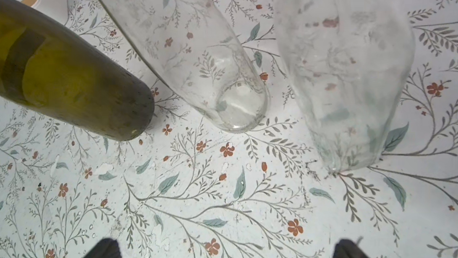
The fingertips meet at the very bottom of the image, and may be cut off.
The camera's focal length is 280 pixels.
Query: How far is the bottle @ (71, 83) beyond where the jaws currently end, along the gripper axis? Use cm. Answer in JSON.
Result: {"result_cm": 16.3}
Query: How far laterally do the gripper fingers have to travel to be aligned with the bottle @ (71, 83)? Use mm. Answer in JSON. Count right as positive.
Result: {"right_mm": -138}
